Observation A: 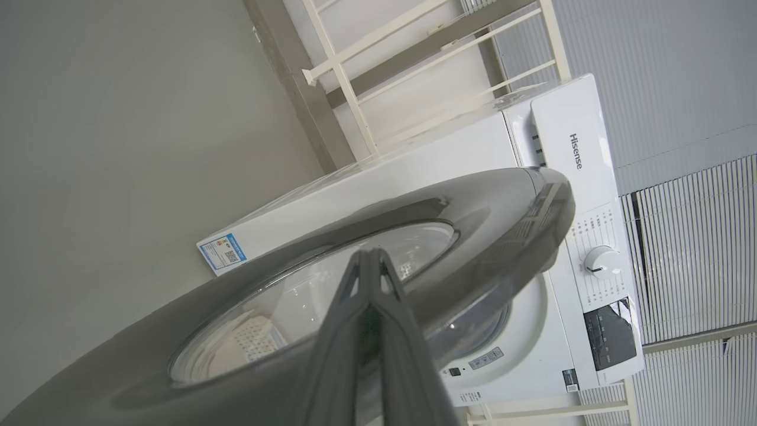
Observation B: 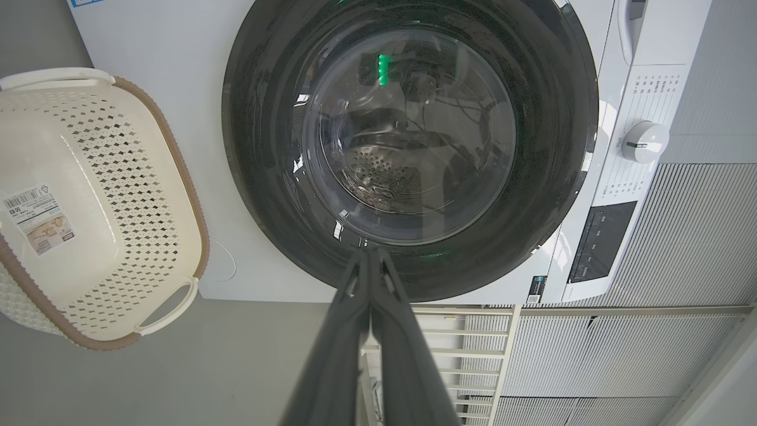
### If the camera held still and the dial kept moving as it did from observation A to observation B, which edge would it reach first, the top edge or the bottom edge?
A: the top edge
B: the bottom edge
A

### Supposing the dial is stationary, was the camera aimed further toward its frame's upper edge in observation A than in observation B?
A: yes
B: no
A

